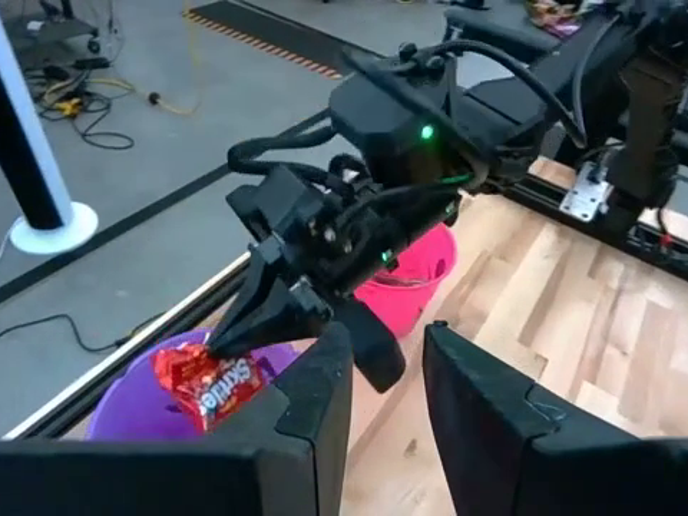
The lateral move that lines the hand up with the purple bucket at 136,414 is 7.1 inches left.
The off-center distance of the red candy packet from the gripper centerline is 4.1 inches left.
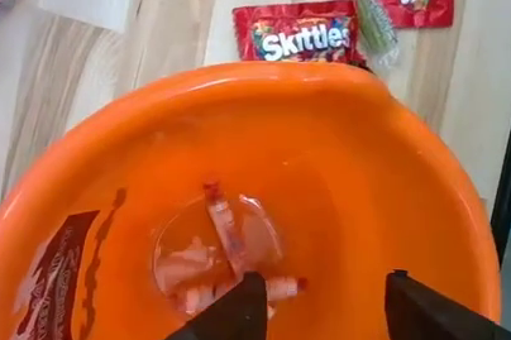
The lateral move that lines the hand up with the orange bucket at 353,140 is 0.5 inches right.
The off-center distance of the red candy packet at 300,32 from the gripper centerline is 0.2 inches left.
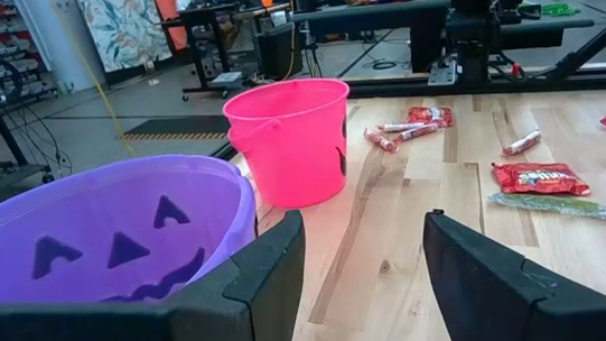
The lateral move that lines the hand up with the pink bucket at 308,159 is 1.4 inches left.
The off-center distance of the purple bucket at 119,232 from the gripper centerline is 6.4 inches left.
